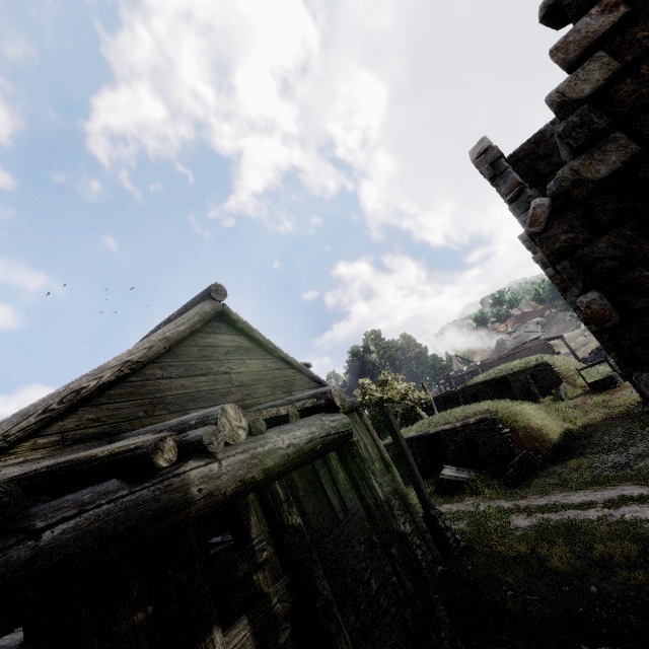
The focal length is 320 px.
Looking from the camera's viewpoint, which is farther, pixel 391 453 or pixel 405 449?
pixel 391 453

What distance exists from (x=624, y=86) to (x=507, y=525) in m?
11.6

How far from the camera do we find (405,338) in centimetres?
7362

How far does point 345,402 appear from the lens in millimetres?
5535

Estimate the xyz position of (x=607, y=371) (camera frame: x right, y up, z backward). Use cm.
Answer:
(2474, -412, -2833)

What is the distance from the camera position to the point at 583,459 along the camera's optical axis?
14.6 metres

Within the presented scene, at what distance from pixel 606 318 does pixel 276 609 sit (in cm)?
588

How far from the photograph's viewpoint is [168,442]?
2.95 m

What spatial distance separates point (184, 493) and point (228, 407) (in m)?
1.05

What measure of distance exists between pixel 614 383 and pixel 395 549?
90.1ft

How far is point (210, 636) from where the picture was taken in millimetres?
3879

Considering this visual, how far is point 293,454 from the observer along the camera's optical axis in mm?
3918

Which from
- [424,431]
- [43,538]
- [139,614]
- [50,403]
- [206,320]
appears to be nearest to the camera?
[43,538]

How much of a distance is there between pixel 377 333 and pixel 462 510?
1564 inches

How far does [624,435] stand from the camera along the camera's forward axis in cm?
1656

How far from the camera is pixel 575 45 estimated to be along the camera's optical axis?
3377mm

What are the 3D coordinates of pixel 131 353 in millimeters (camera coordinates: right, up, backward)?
(-3125, -468, -5250)

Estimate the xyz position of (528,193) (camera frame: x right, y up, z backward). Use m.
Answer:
(4.33, 2.78, -6.87)

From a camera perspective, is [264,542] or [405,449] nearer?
[264,542]

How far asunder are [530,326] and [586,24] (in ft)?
186

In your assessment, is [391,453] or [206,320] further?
[391,453]

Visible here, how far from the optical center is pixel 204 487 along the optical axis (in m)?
2.83

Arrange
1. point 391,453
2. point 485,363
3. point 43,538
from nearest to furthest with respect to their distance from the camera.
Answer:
point 43,538 → point 391,453 → point 485,363
